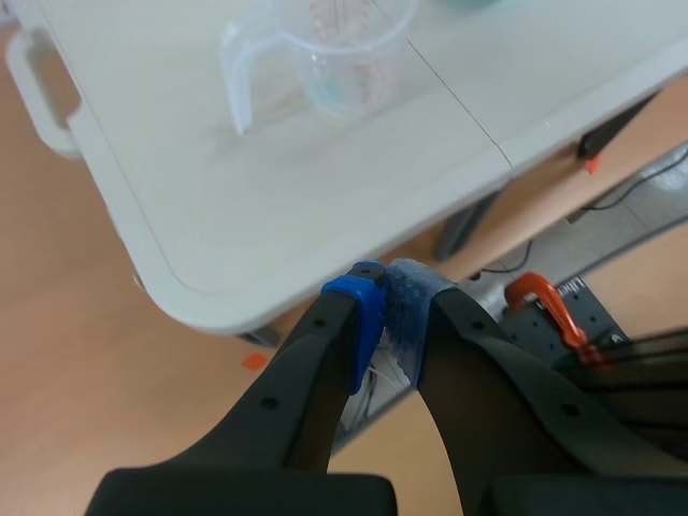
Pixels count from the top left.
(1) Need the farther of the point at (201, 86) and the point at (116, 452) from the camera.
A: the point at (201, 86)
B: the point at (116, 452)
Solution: B
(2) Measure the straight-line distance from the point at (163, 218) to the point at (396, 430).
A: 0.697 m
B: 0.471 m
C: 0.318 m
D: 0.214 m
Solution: C
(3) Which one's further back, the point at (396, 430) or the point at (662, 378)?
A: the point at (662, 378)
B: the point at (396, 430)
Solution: B
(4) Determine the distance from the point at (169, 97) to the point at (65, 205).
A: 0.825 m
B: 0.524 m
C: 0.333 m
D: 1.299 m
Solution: C
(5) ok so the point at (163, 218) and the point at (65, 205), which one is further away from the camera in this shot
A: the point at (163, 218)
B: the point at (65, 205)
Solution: B
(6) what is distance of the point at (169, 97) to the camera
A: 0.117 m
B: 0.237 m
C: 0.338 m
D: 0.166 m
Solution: C
